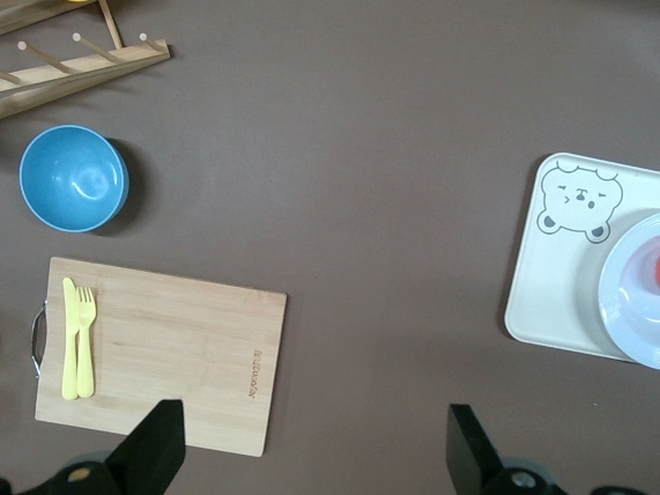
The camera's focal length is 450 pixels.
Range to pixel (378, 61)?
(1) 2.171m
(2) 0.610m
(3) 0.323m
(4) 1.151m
2
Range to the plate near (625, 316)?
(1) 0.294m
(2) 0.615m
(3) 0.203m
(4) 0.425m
2
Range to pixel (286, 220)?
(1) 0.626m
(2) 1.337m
1
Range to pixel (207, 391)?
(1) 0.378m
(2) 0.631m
2
